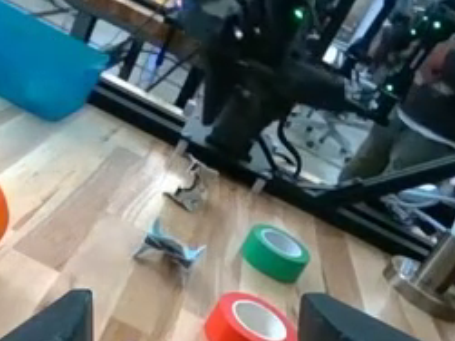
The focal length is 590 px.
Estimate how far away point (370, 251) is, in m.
0.75
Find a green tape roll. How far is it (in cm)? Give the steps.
Pixel: (276, 254)
Opposite edges: (249, 235), (302, 271)
Span in the image = √((302 - 249)² + (271 - 235)²) = 64 px
Actual span ≈ 5.9 cm
Distance from the camera = focal length · actual span / span in the image = 590 · 5.9 / 64 = 54.4 cm
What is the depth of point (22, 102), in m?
0.65
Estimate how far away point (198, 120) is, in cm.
78.4
